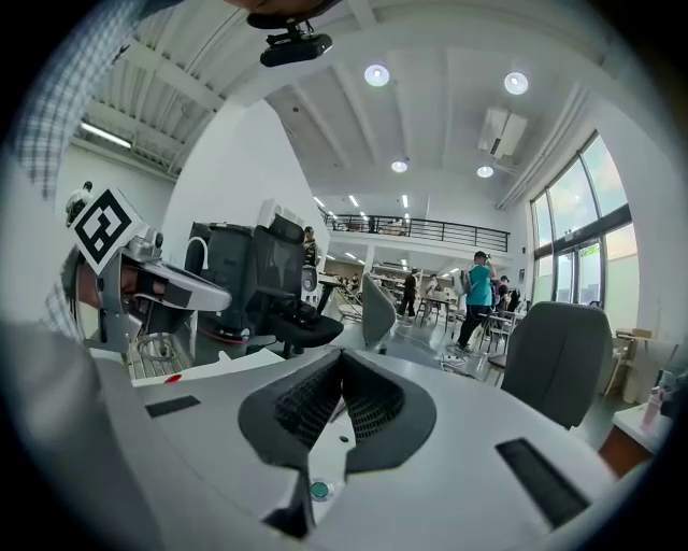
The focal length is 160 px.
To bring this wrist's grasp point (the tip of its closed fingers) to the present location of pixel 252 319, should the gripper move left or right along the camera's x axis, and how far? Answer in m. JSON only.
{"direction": "left", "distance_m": 0.556}

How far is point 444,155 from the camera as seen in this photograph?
162.88 inches

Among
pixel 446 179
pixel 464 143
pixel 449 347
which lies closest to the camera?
pixel 449 347

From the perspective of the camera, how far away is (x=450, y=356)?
1.787 meters

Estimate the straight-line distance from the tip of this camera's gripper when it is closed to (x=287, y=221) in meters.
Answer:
1.261

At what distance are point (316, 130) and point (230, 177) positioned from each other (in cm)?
469.7

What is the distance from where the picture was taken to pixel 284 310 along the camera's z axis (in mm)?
992

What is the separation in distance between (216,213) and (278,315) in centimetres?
199.6

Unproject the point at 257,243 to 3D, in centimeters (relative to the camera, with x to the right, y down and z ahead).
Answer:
(-55.9, -17.8, 96.9)

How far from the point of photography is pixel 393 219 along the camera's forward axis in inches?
238.38

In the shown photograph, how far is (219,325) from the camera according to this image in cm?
115.9

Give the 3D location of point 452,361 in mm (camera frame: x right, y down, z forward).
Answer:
(1350, 1123, 1654)

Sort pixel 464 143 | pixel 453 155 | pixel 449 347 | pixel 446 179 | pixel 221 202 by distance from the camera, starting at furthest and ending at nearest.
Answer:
pixel 446 179, pixel 453 155, pixel 464 143, pixel 449 347, pixel 221 202

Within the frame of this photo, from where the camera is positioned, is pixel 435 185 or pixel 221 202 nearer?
pixel 221 202

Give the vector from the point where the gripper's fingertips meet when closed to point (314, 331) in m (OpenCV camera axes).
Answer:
(-0.153, 0.277, 0.737)

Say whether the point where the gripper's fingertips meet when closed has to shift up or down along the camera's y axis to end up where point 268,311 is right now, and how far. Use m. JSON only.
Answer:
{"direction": "down", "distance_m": 0.157}

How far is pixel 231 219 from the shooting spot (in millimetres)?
2108

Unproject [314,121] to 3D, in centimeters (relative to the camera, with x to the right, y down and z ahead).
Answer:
(-101.2, -515.9, 433.9)

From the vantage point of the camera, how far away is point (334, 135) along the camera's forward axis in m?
4.839

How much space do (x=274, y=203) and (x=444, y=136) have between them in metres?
5.218

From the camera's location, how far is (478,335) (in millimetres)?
2413

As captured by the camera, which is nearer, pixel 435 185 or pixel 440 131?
pixel 440 131

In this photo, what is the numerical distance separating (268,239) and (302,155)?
21.274ft

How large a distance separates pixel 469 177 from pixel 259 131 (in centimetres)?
630.2

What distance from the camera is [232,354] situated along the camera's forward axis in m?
1.032

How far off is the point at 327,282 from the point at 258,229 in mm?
633

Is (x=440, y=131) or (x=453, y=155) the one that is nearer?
(x=440, y=131)
